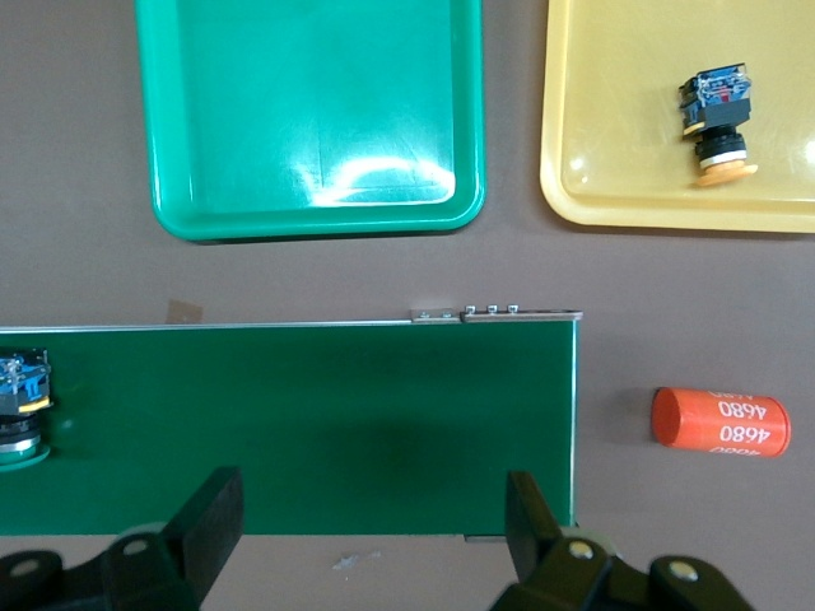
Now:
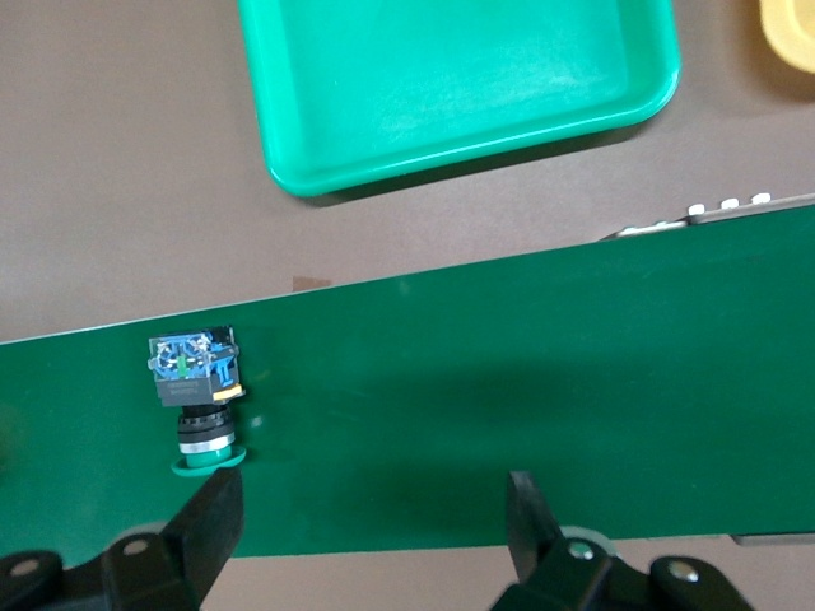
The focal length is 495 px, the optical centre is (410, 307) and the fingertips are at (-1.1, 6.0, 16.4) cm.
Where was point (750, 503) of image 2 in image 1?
[477, 515]
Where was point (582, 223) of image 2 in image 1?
[408, 291]
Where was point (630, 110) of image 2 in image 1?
[448, 218]
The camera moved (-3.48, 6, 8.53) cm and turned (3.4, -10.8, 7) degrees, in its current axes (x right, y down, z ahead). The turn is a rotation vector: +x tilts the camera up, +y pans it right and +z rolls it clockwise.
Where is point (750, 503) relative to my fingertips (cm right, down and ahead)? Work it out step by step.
Match in image 1: (477, 515)
Lens distortion: small
With the camera's turn undone = (477, 515) rotated by (-3.4, 10.8, -7) degrees = (608, 546)
Disparity in x = 608 - 750 = -142 px
Pixels from centre = 608 - 410 = 198 px
Depth = (focal length * move right - pixels from centre * move ahead) / disparity = (495 * (-3.48) - 198 * 8.53) / (-142) = (-1722.6 - 1688.94) / (-142) = -3411.54 / (-142) = 24.0 cm
Right of the camera: about 16.7 cm
Down from the camera: about 9.6 cm
From the fingertips = (right, down, depth) - fingertips = (16.7, 9.6, 24.0) - (-1.1, 6.0, 16.4) = (17.8, 3.6, 7.6) cm
Between the fingers? no
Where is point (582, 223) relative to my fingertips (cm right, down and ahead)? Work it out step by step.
Match in image 1: (408, 291)
Lens distortion: small
With the camera's turn undone = (408, 291) rotated by (-3.4, 10.8, -7) degrees = (502, 315)
Disparity in y = 315 - 223 = 92 px
Pixels from centre = 315 - 307 = 8 px
Depth = (focal length * move down - pixels from centre * move ahead) / disparity = (495 * 6 - 8 * 8.53) / 92 = (2970 - 68.24) / 92 = 2901.76 / 92 = 31.5 cm
Right of the camera = (x - centre x) * depth / focal length = (582 - 410) * 31.5 / 495 = 10.9 cm
Down from the camera = (y - centre y) * depth / focal length = (223 - 307) * 31.5 / 495 = -5.3 cm
From the fingertips = (right, down, depth) - fingertips = (10.9, -5.3, 31.5) - (-1.1, 6.0, 16.4) = (12.0, -11.3, 15.1) cm
Between the fingers? no
